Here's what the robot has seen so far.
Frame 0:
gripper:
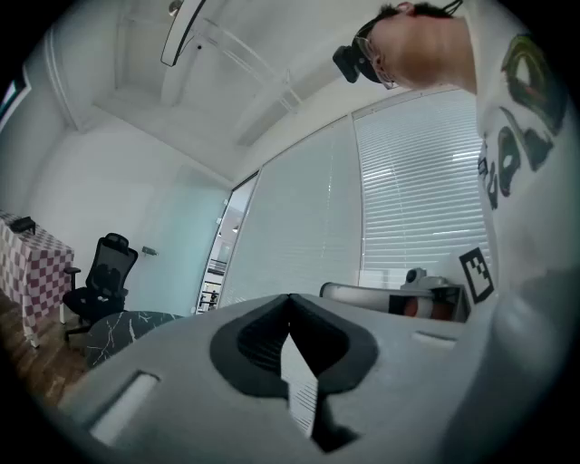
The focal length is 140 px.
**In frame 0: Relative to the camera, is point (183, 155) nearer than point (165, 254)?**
No

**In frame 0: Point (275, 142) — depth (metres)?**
1.68

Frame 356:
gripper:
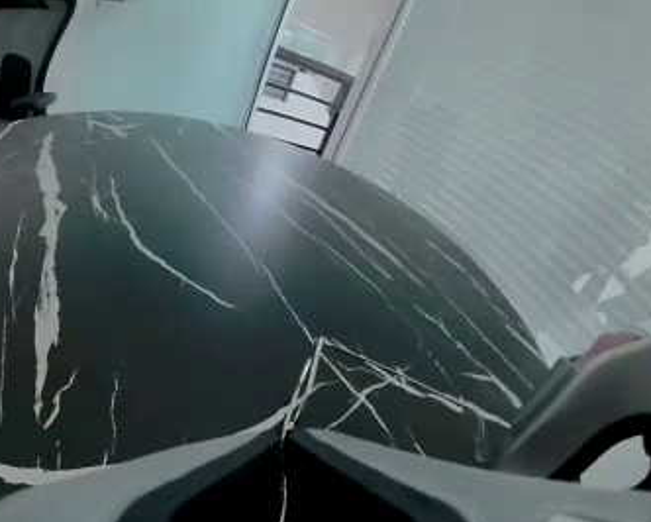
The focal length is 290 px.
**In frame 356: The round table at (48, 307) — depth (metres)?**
0.13

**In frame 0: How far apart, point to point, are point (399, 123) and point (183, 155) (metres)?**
2.72

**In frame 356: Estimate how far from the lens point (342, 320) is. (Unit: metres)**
0.23

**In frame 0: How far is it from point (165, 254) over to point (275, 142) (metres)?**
2.16

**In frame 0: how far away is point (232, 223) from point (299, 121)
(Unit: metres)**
2.11

